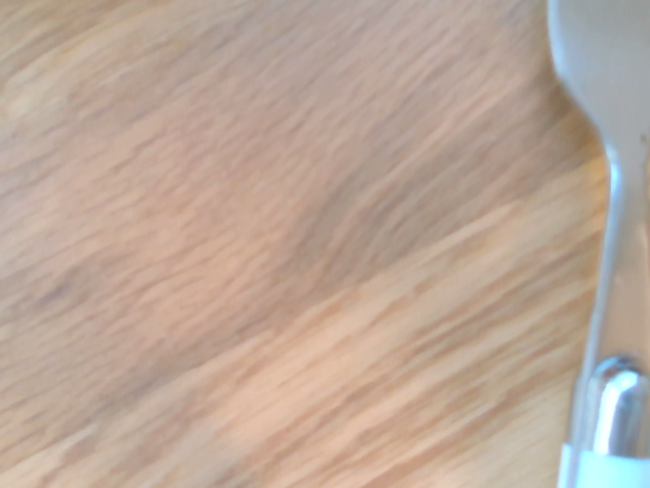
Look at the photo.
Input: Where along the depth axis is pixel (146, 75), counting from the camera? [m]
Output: 0.147m
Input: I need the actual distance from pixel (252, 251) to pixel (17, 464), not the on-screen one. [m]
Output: 0.051m
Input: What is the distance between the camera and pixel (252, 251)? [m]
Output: 0.151m
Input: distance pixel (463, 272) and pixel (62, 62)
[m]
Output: 0.075m
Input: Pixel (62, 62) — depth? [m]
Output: 0.147m
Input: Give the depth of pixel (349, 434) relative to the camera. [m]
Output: 0.153m
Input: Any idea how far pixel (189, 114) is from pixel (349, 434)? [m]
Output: 0.059m
